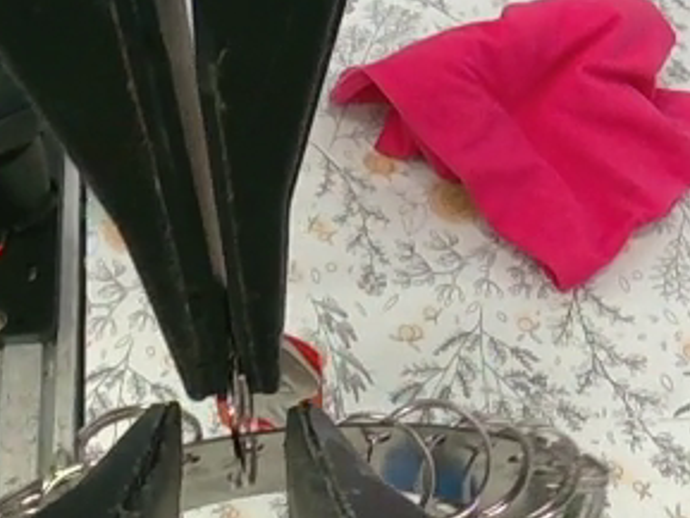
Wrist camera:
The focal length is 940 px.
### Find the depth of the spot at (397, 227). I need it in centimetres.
58.4 cm.

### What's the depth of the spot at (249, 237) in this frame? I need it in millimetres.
125 mm.

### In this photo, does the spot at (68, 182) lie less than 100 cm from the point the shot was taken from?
Yes.

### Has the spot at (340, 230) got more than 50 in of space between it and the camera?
No.

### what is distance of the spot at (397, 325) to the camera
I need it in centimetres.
54.1 cm.

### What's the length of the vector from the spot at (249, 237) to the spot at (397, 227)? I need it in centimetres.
46.1 cm.

